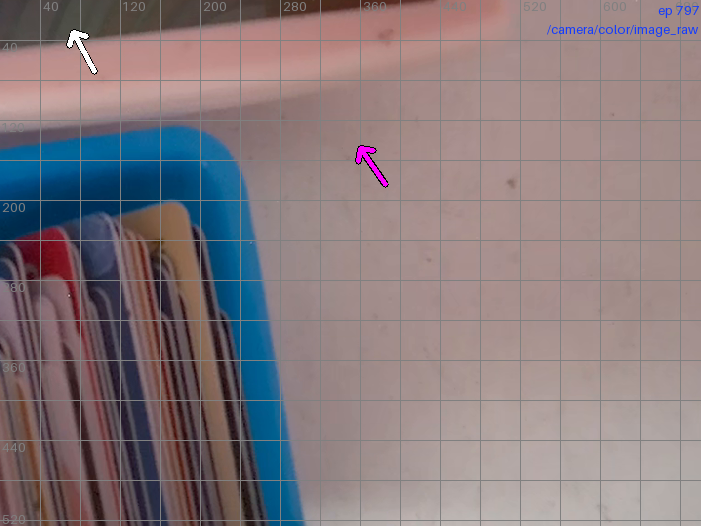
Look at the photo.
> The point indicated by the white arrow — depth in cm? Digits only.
9
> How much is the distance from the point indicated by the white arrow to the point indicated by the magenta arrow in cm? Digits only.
8
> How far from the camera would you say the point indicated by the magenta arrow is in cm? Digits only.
15
